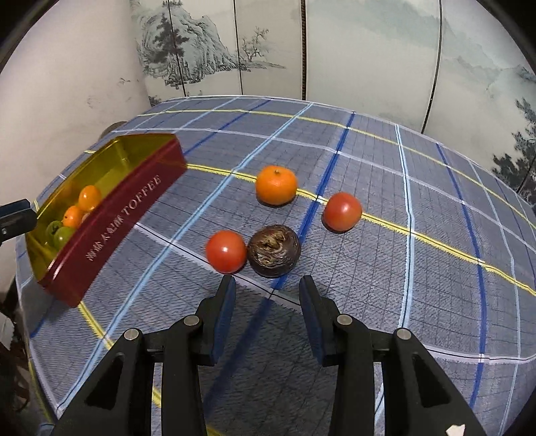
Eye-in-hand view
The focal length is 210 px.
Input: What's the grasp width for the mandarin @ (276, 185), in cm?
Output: approximately 3.8 cm
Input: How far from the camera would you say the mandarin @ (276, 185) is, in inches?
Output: approximately 7.0 in
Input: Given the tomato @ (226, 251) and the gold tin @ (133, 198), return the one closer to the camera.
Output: the tomato
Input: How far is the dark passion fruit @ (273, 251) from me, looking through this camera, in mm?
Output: approximately 138 mm
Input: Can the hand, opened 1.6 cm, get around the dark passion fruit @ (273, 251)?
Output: no
